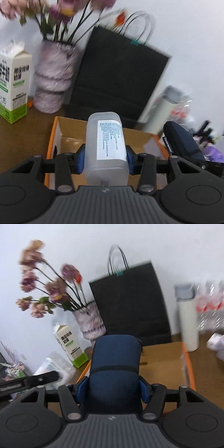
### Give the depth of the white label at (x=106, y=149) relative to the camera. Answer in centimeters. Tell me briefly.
That's 12.0 centimeters.

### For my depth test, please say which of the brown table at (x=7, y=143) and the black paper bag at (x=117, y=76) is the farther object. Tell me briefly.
The black paper bag is the farther one.

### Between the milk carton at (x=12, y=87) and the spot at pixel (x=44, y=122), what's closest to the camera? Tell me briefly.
The milk carton at (x=12, y=87), it seems.

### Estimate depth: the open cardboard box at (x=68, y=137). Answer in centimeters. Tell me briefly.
Approximately 38.9 centimeters.

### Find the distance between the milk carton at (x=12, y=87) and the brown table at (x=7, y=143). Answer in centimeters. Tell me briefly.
Somewhere around 14.3 centimeters.

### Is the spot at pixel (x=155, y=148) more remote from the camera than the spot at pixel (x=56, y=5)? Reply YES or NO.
YES

